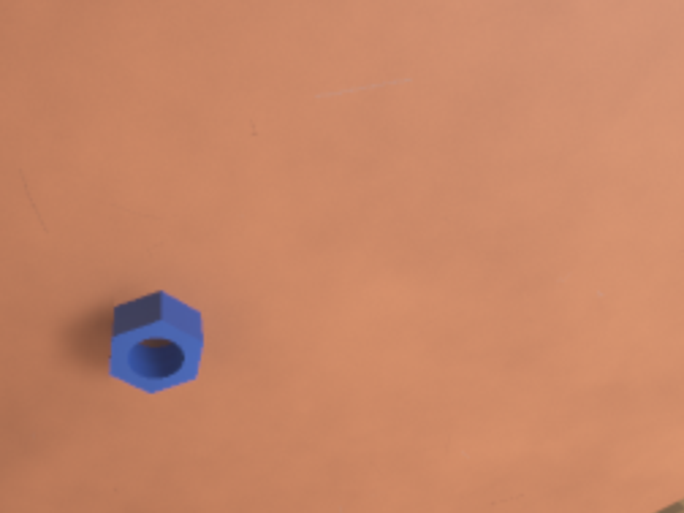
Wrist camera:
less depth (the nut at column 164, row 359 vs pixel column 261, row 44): Pixel column 261, row 44
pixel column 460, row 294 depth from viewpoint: 20.9 cm
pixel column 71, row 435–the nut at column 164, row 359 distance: 5.2 cm
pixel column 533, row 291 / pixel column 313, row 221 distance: 8.0 cm
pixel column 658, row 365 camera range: 25.3 cm
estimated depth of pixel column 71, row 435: 20.7 cm
